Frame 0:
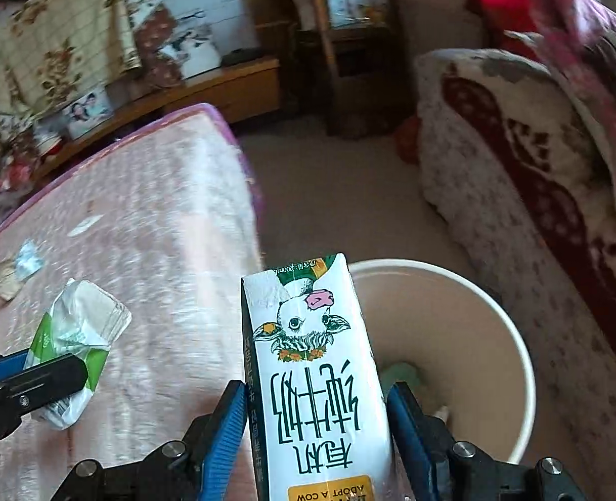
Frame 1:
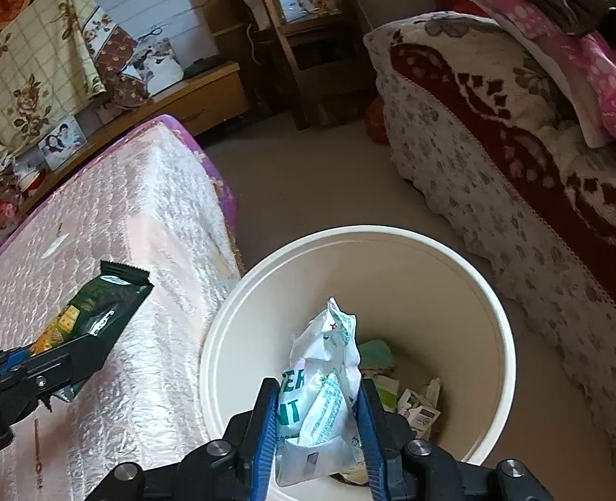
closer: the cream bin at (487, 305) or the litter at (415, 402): The cream bin
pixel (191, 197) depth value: 48.7 centimeters
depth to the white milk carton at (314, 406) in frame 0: 8.8 centimeters
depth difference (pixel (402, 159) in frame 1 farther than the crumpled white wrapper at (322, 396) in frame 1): 74.5 centimeters
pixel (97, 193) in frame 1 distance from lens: 42.5 centimeters
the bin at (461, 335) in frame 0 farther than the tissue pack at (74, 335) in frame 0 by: 20.4 centimeters
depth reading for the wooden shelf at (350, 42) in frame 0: 111.8 centimeters
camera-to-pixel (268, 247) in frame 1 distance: 89.7 centimeters
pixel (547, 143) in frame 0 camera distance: 36.9 centimeters
